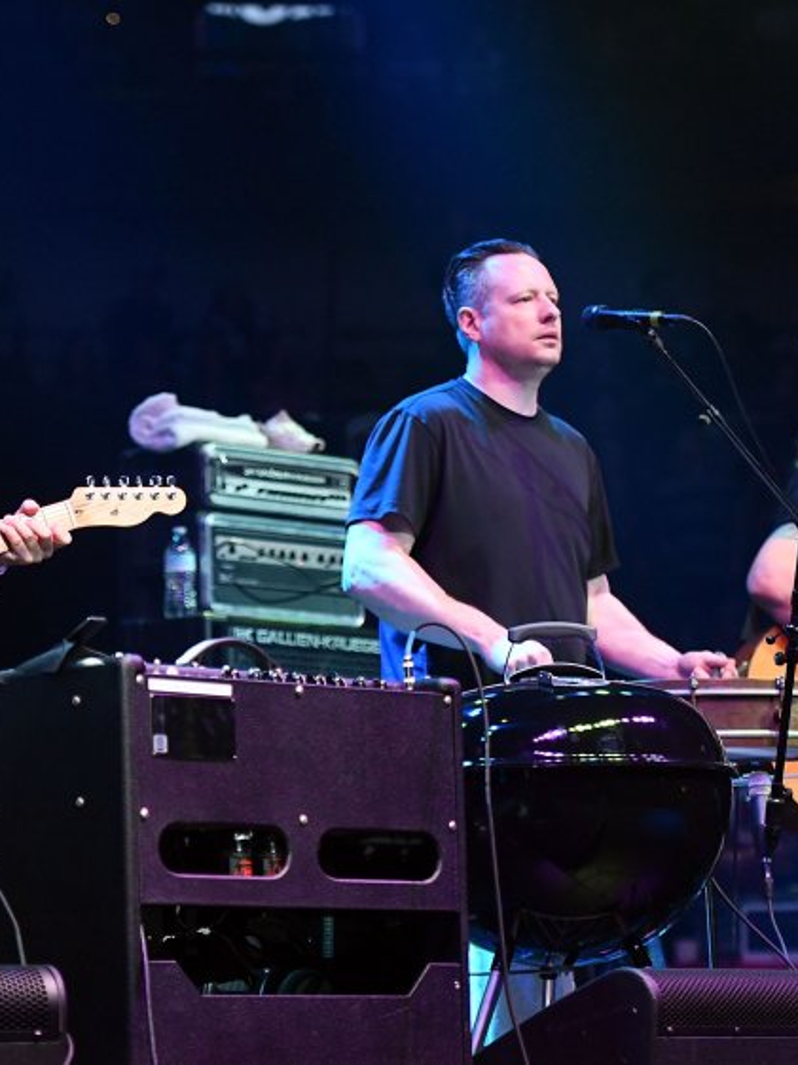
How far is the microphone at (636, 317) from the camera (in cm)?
463.3
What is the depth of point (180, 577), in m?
6.691
